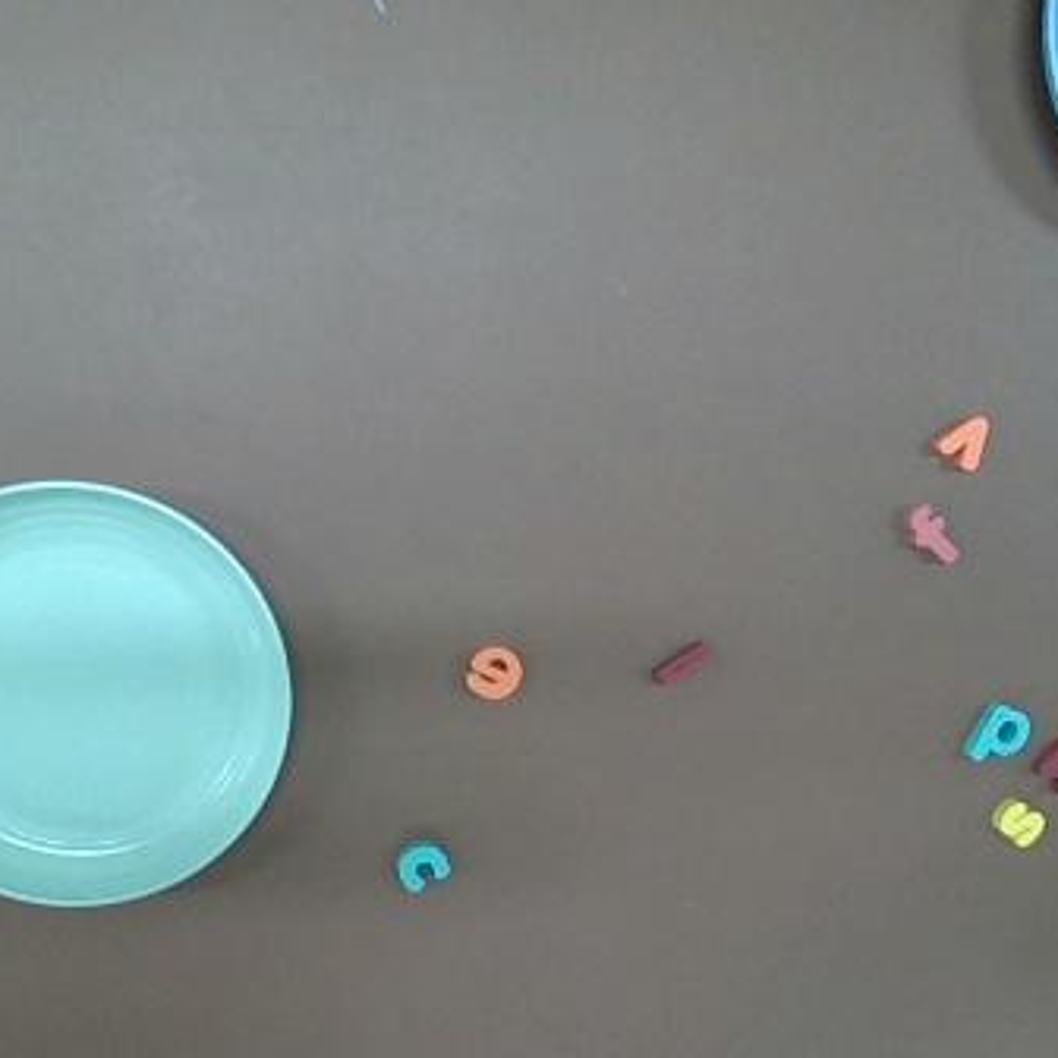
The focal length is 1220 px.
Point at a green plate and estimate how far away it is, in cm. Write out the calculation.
Location: (64, 662)
Endpoints: (67, 483), (67, 905)
Apparent size = 905 - 483 = 422 px
Physical size ≈ 19.5 cm
Depth = focal length · physical size / apparent size = 1220 · 19.5 / 422 = 56.4 cm
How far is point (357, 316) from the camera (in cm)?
54.9
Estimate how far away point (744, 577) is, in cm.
59.5
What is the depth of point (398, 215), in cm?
54.0
